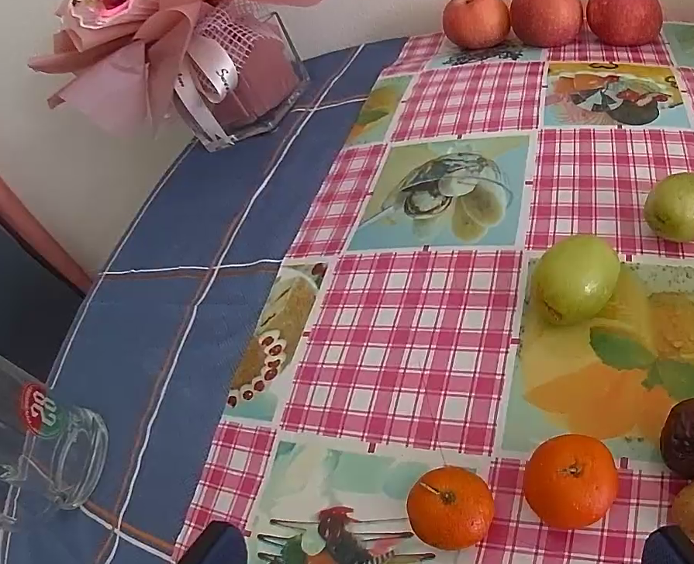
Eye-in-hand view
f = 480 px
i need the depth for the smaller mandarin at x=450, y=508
0.167 meters
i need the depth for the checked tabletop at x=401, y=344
0.259 meters
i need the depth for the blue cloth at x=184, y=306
0.377 meters
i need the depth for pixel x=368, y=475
0.219 meters
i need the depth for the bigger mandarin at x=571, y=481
0.149 meters
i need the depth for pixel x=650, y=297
0.212 meters
